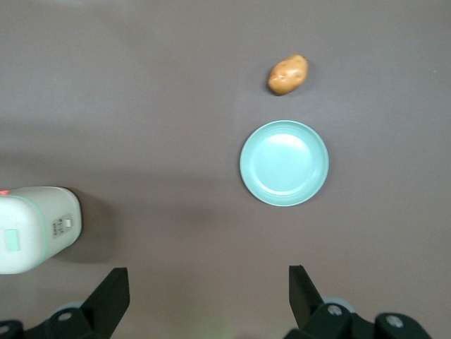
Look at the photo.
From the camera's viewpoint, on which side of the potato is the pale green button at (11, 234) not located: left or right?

right

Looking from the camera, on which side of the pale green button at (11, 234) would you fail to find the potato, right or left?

left

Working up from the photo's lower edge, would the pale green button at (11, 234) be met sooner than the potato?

yes

